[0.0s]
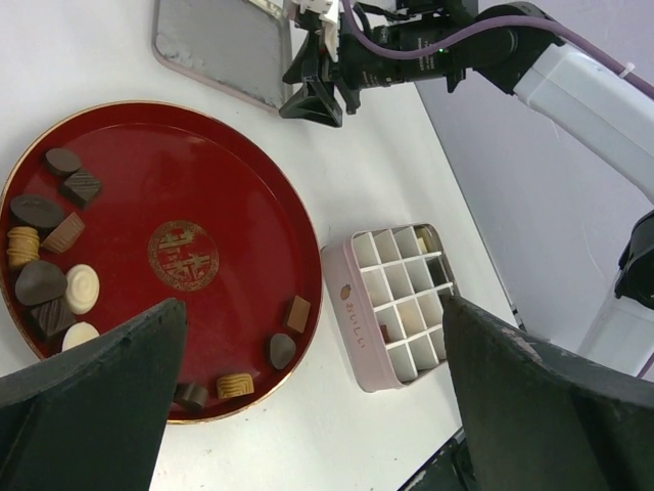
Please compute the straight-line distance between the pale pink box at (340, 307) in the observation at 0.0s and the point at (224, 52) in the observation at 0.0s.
34.5 centimeters.
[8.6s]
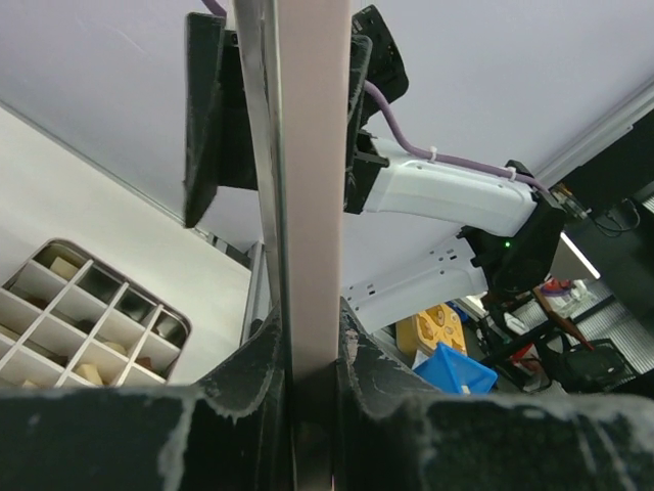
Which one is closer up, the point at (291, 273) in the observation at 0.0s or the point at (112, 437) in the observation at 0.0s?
The point at (112, 437) in the observation at 0.0s.
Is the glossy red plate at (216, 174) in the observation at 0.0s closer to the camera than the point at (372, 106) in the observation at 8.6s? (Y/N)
N.
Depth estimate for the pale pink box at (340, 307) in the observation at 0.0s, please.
51.7 centimeters.
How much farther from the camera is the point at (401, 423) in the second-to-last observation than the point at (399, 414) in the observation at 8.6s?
50.0 centimeters.
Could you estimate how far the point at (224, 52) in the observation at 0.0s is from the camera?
54.7 centimeters.
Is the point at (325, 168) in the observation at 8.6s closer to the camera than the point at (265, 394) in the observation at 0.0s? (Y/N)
Y.
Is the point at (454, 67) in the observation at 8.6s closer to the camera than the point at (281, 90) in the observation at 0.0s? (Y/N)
N.
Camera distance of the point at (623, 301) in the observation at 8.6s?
396.3 centimeters.
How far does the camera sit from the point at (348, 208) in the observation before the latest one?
60.3 centimeters.
